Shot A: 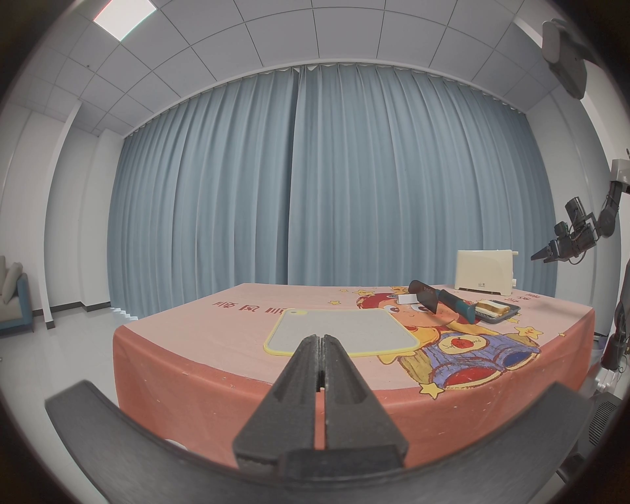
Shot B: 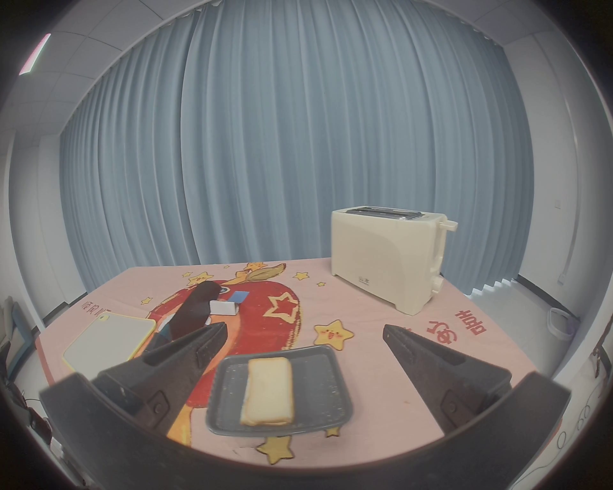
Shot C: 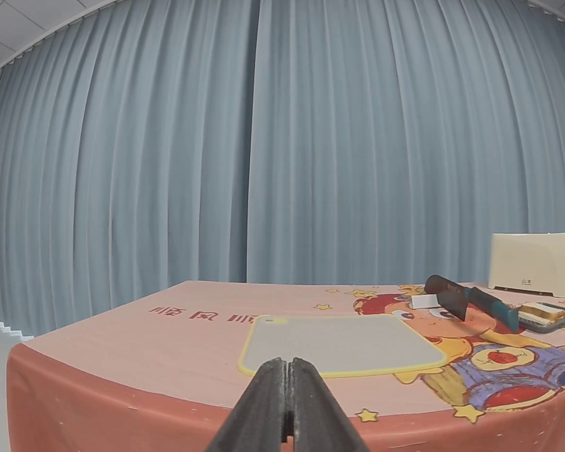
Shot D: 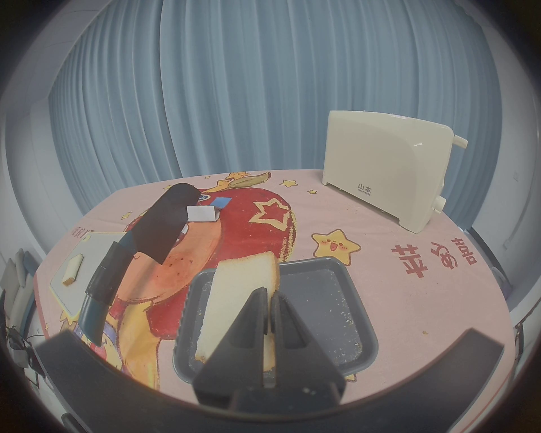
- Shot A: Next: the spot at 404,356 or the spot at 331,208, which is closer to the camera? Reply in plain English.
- Between the spot at 404,356 and the spot at 331,208, the one more in the foreground is the spot at 404,356.
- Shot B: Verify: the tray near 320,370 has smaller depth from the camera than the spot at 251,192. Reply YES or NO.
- YES
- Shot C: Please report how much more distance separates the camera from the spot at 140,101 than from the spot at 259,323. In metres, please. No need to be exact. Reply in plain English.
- The depth offset of the spot at 140,101 relative to the spot at 259,323 is 1.0m.
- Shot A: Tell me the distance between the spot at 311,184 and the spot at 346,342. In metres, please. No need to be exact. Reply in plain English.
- Between the spot at 311,184 and the spot at 346,342, the distance is 1.2m.
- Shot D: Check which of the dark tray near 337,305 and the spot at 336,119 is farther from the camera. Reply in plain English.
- Comparing how far the dark tray near 337,305 and the spot at 336,119 are from the camera, the farther is the spot at 336,119.
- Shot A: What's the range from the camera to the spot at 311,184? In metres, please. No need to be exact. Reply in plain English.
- In camera coordinates, the spot at 311,184 has a depth of 1.3m.
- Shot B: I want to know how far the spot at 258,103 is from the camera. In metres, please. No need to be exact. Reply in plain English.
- In camera coordinates, the spot at 258,103 has a depth of 0.8m.
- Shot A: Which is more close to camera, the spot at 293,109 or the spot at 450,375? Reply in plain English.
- Checking the spot at 293,109 against the spot at 450,375, the one with less depth is the spot at 450,375.
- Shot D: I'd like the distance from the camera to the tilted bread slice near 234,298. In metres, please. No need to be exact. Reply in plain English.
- The estimated depth of the tilted bread slice near 234,298 from the camera is 0.1m.
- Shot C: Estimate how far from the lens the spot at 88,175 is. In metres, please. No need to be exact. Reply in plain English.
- In camera coordinates, the spot at 88,175 has a depth of 1.4m.
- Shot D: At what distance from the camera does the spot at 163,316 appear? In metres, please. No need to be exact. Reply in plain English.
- The estimated depth of the spot at 163,316 from the camera is 0.1m.
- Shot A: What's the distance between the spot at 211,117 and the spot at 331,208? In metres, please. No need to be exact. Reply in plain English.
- From the spot at 211,117 to the spot at 331,208 it is 1.6m.
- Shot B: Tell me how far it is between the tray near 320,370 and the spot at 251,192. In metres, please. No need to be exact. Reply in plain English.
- The 3D distance between the tray near 320,370 and the spot at 251,192 comes to 0.9m.
